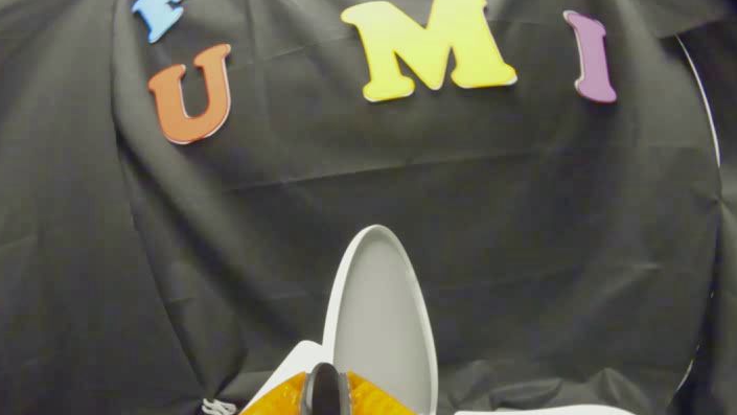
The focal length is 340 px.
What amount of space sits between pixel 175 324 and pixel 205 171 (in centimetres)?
71.4

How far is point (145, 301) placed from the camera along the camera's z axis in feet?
3.353

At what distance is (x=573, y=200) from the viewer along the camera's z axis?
0.828 meters

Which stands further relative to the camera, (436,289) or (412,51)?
(436,289)

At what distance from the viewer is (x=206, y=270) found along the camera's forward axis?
3.573 feet

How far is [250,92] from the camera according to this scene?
0.912 m

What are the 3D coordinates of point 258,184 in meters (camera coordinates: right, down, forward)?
(-0.325, -0.084, 0.972)

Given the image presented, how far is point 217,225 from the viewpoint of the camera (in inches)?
40.04

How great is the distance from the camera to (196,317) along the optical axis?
1099 mm

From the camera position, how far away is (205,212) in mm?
1009

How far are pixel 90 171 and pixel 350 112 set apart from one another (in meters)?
0.906

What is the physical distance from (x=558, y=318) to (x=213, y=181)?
122.7cm

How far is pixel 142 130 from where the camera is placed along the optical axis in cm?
95.3

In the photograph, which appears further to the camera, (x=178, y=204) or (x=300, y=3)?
(x=178, y=204)

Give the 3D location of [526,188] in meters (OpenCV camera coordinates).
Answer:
(0.431, -0.069, 0.848)

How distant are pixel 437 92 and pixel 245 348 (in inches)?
48.24

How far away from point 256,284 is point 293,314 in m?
0.171

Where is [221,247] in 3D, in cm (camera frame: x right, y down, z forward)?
(-48.2, 14.3, 102.5)

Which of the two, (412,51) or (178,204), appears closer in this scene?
(412,51)

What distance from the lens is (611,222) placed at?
2.661 feet

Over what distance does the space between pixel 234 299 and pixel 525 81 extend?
1.223 m
